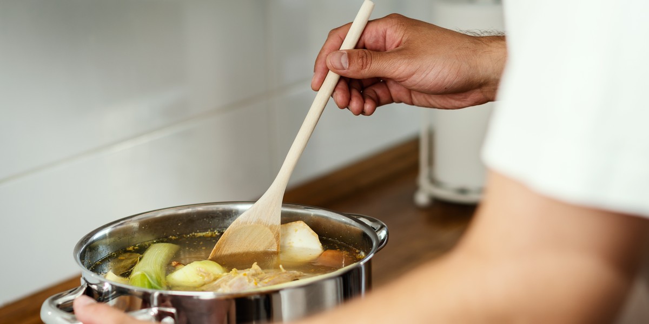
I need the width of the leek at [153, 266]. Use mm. 28
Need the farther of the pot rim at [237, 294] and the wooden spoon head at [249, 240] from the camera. wooden spoon head
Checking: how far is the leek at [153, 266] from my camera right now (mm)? 875
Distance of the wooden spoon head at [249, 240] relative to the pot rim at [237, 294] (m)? 0.178
